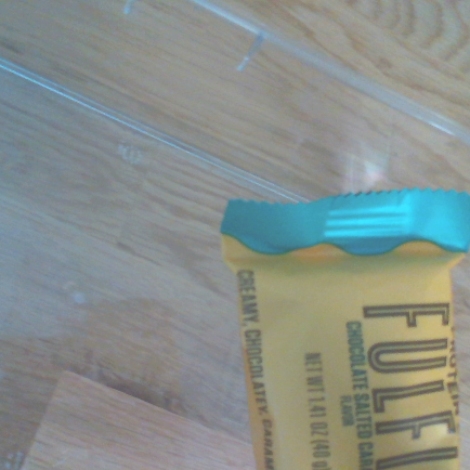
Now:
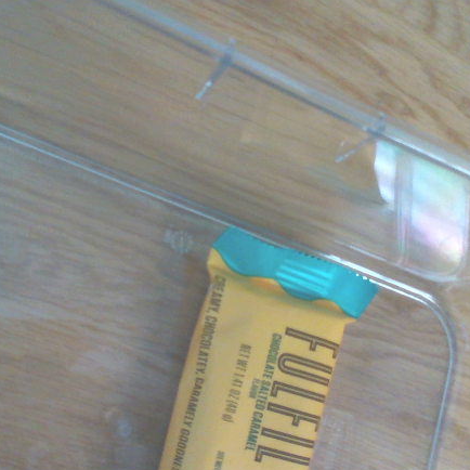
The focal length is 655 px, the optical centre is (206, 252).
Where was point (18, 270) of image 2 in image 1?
out of view
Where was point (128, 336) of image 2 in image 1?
[85, 226]
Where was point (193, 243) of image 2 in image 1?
[141, 156]
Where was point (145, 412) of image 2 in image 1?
[97, 287]
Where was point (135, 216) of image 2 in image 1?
[95, 132]
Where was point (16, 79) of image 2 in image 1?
[3, 19]
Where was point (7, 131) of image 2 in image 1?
out of view
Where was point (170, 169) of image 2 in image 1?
[125, 97]
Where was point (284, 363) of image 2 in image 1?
moved
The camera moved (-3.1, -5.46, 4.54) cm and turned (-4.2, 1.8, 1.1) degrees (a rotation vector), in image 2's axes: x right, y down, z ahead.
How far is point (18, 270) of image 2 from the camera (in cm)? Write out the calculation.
Same point in image 1: out of view, so can't triangulate
Depth by eye ≈ 20.0 cm
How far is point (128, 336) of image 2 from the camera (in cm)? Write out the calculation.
Same point in image 1: (85, 226)
Lens distortion: small
With the camera's turn undone = (85, 226) rotated by (4.2, -1.8, -1.1) degrees = (62, 180)
Shift in y = 180 - 336 = -156 px
Pixels from centre = 180 - 252 = -72 px
Depth = (focal length * move down - pixels from centre * move ahead) / shift = (655 * (-5.46) - (-72) * 4.54) / (-156) = (-3576.3 - (-326.88)) / (-156) = -3249.42 / (-156) = 20.8 cm
